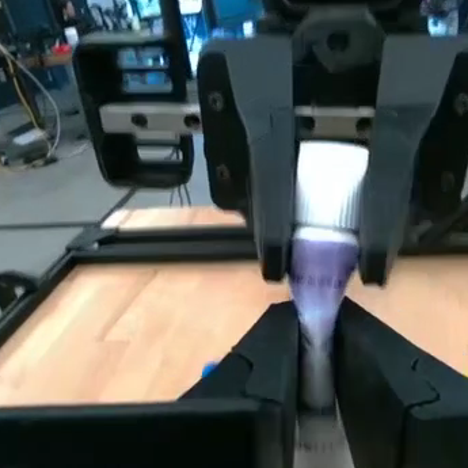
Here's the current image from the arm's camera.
1. Tell me how wide the cap @ (331, 162) is.
1) 2.8 cm 2) 1.4 cm
2)
2. Estimate how far from the lens the cap @ (331, 162) is.
1) 23.2 cm 2) 15.1 cm 3) 9.8 cm 4) 35.5 cm
3)
